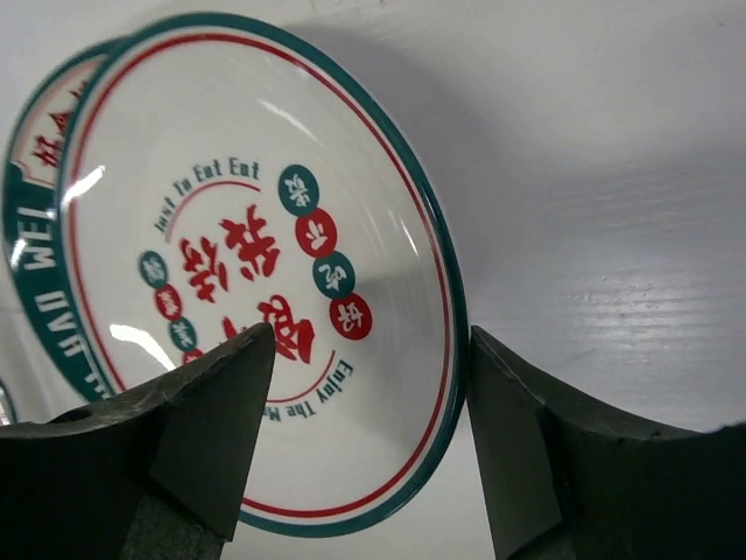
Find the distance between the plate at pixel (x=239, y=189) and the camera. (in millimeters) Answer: 179 millimeters
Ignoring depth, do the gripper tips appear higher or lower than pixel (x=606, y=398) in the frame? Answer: higher
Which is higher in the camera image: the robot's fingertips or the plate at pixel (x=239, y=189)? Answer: the plate at pixel (x=239, y=189)
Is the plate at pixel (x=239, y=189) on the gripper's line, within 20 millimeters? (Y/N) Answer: N
